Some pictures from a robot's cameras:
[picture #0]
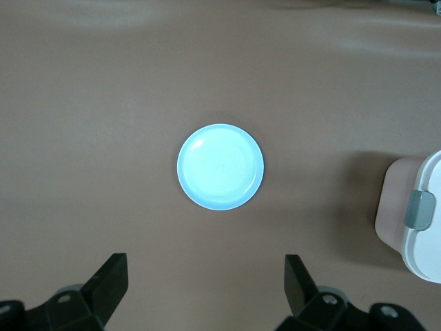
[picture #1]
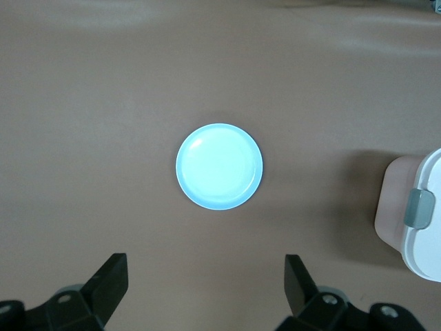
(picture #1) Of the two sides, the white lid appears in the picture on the right.
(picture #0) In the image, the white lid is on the right.
